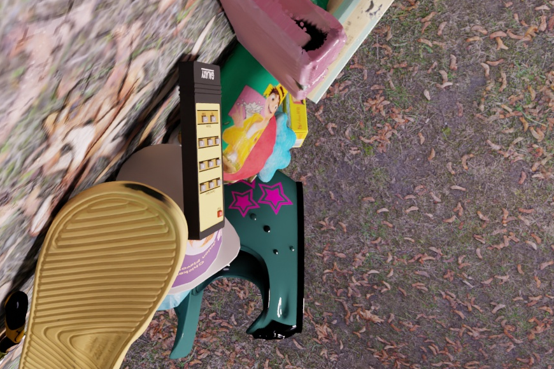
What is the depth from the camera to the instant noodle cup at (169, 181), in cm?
54.3
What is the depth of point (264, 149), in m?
0.631
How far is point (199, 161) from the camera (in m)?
0.450
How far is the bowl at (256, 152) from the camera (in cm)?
75.3
